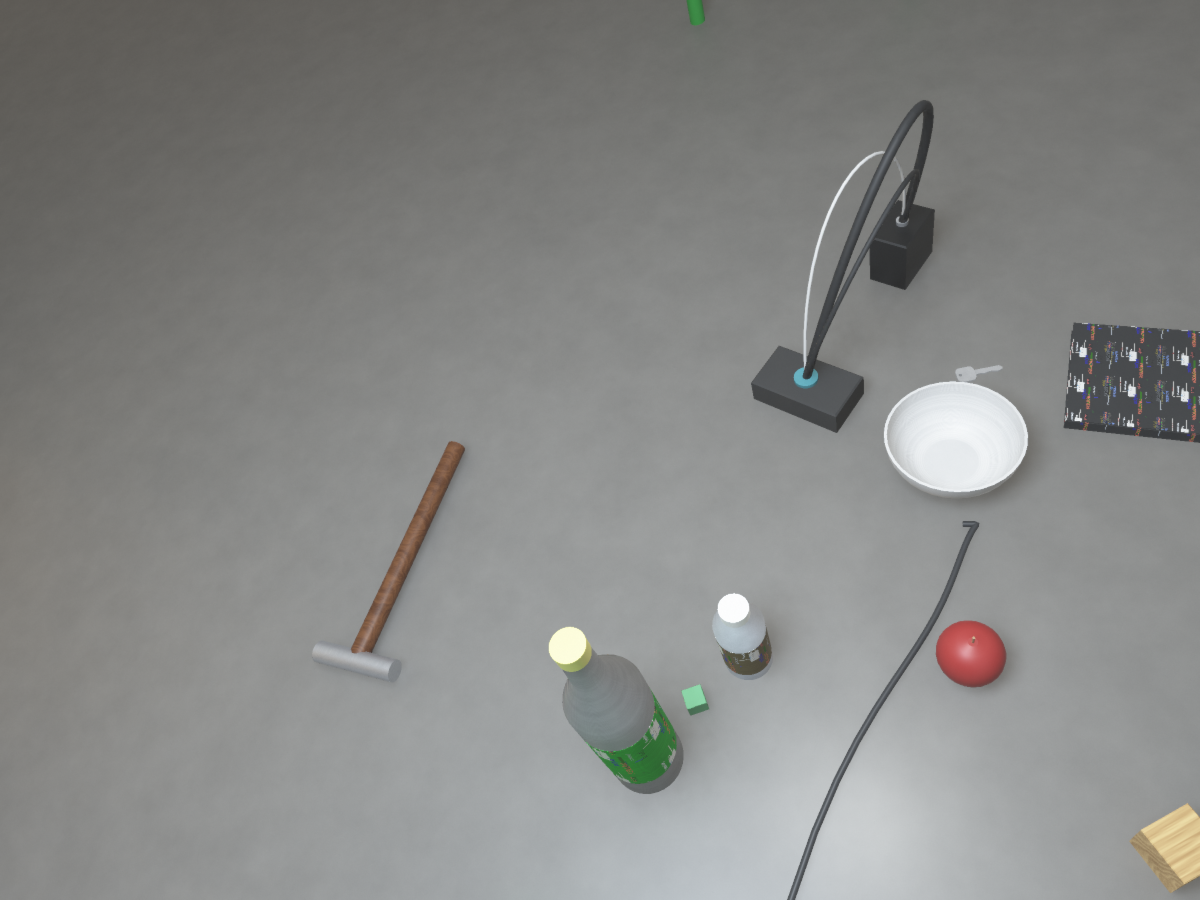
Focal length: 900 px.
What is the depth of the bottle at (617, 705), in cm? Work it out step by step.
Real span ≈ 7.2 cm
Opposite edges: (576, 731), (649, 687)
Span in the image = √((649 − 576)² + (731 − 687)²) = 85 px
Depth = focal length × real span ÷ span in the image = 900 × 7.2 ÷ 85 = 76.2 cm
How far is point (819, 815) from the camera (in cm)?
85.4
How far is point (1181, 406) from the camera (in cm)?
98.5
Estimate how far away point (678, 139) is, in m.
1.492
